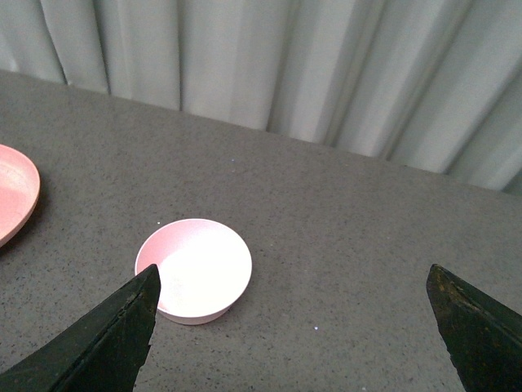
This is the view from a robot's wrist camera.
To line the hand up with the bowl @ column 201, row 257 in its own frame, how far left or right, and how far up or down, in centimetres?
Move the gripper 8.2 cm left and 19.3 cm down.
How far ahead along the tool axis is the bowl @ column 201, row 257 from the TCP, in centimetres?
23.6 cm or so.
